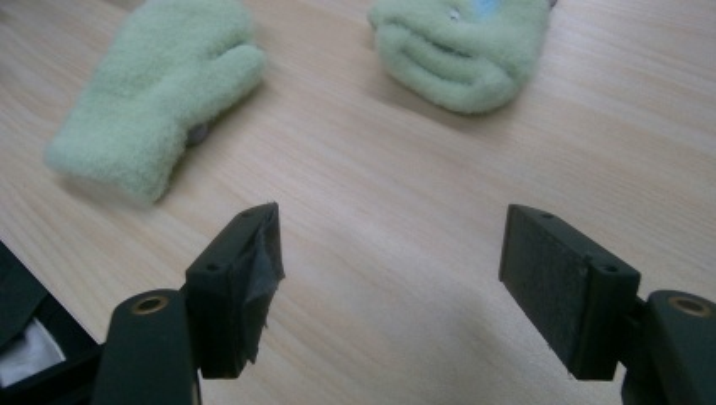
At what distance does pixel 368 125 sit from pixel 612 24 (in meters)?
0.138

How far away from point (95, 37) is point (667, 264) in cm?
30.6

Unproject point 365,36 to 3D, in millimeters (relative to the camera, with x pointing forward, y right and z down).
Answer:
(199, 5, -90)

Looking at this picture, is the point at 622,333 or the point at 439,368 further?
the point at 439,368

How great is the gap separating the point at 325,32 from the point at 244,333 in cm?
17.9

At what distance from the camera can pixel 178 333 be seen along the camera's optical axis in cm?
5.7

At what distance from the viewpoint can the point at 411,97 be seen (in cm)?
17.4

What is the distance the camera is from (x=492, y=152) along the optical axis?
15.4 cm

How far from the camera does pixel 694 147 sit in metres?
0.147

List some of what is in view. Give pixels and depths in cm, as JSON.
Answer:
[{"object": "plain mitten", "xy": [159, 93], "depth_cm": 15.7}]

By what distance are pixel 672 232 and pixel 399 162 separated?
102 mm

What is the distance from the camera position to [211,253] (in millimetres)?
71

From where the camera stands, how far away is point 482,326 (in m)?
0.121

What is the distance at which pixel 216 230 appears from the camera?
148 millimetres

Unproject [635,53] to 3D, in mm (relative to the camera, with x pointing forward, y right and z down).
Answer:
(175, 134, -72)

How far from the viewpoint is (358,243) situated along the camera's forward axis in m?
0.140

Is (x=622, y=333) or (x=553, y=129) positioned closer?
(x=622, y=333)

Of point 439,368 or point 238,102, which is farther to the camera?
point 238,102
